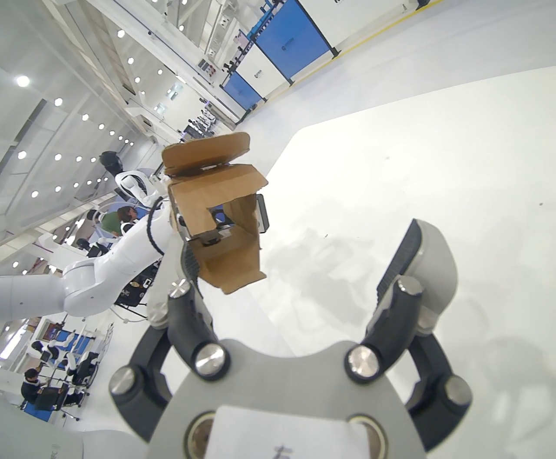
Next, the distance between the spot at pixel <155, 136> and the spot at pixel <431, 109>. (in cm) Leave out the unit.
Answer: 688.6
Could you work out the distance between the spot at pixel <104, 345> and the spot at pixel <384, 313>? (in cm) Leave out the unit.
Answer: 582.9
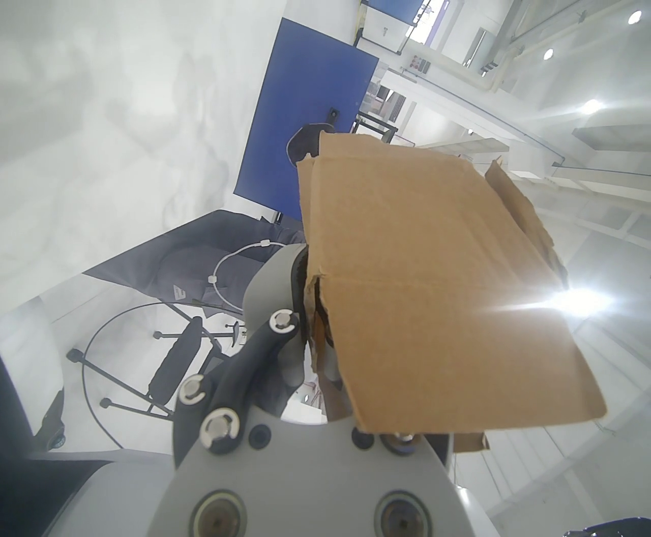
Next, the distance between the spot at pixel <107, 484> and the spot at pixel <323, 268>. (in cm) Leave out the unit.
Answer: 47.5
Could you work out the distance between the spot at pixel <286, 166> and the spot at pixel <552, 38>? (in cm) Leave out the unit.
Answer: 619.5
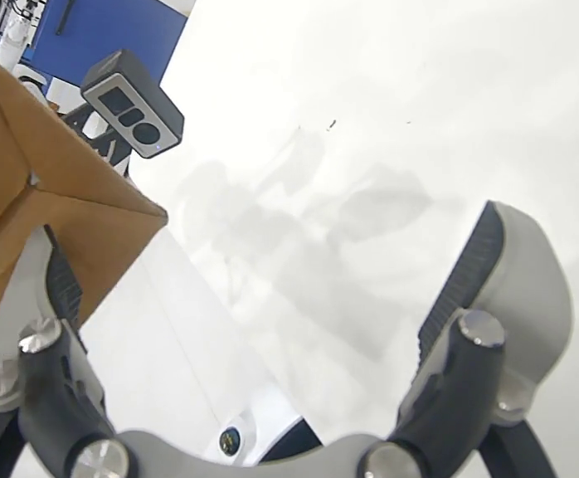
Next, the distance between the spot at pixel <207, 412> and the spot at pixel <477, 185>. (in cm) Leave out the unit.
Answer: 147.2
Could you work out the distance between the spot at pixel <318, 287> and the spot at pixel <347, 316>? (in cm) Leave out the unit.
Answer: 3.5
